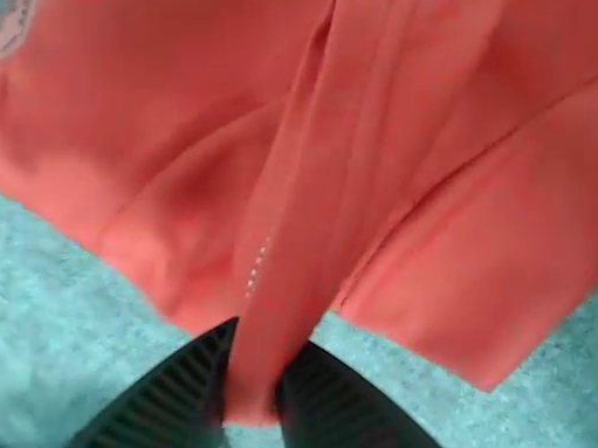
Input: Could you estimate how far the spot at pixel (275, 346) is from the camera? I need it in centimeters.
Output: 11.8 centimeters
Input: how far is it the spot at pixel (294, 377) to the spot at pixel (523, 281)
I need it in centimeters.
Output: 9.5 centimeters
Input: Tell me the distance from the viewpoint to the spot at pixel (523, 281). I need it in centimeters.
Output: 17.1 centimeters
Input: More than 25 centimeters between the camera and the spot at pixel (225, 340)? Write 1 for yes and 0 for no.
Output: 0
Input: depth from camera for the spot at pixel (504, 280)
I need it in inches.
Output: 6.7 inches
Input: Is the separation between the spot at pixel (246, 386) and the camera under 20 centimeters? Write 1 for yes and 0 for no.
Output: 1
